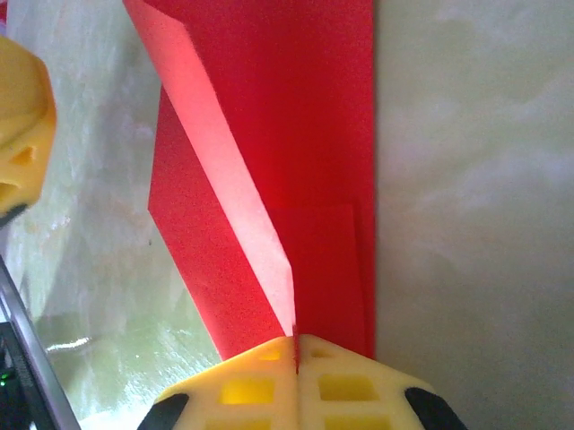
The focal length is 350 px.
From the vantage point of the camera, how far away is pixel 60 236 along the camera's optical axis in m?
0.26

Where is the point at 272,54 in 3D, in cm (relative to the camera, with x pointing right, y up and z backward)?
(-0.5, 4.7, -10.0)

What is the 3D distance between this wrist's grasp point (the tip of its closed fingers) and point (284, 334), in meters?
0.01

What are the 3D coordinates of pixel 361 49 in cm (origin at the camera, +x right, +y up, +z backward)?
(1.8, 4.0, -8.5)

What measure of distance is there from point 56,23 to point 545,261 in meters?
0.35

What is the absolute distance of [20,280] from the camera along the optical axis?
342 millimetres

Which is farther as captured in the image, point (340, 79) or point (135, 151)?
point (135, 151)

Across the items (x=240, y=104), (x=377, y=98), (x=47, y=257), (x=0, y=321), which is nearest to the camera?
(x=377, y=98)

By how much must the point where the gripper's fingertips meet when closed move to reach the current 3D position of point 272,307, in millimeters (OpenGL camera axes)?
(-7, 8, -14)

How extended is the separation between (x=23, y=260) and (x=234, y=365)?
35.7cm

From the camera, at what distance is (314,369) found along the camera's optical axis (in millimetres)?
71

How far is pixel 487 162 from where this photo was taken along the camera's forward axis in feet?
0.22

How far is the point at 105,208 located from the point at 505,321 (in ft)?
0.65

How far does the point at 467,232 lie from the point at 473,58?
35mm

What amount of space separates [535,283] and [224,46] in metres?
0.11

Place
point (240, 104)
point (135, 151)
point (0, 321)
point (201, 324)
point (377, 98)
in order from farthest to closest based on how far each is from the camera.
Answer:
point (0, 321) > point (135, 151) > point (201, 324) > point (240, 104) > point (377, 98)

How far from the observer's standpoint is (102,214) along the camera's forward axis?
0.20m

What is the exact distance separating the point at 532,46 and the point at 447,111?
0.02 m

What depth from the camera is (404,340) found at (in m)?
0.08

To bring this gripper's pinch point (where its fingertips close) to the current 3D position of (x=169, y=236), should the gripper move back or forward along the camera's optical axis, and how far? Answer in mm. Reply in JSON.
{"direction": "forward", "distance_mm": 54}

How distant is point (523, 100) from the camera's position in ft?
0.21

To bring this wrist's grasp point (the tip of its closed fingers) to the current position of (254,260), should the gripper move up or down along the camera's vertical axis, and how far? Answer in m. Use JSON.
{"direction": "up", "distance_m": 0.022}

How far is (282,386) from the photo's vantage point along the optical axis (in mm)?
66

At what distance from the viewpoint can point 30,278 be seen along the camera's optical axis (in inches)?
12.34

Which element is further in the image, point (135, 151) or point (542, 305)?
point (135, 151)

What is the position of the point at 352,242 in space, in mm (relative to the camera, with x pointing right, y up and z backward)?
(16, -7, -86)

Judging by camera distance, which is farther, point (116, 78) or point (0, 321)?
point (0, 321)
